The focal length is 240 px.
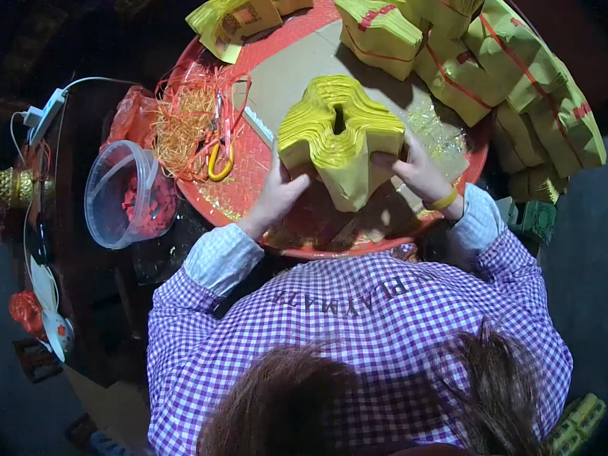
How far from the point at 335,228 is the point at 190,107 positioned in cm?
41.3

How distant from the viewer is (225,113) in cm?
44.4

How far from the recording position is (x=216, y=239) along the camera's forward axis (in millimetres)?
320

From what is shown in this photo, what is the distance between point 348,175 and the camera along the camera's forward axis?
9.90 inches

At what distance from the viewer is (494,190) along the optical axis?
0.385 metres

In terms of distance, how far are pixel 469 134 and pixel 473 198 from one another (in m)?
0.209

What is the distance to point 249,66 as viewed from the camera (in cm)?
44.5

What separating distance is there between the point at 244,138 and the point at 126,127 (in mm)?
289

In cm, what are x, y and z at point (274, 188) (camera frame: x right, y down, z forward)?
(-3.8, -5.1, 30.0)

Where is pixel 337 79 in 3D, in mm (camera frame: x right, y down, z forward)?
(48, -202, 272)

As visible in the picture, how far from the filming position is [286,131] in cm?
26.6

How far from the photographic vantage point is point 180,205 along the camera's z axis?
0.473 m

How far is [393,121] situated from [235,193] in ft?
1.061

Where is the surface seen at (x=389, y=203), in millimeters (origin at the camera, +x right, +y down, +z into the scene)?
(153, -43, 402)

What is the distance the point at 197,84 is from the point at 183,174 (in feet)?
0.781

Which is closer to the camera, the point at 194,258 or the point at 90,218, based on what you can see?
the point at 194,258

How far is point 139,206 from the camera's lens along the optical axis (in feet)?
1.114

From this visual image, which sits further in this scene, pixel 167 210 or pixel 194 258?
pixel 167 210

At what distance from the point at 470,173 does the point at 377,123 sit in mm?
280

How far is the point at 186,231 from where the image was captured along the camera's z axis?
47.4 cm
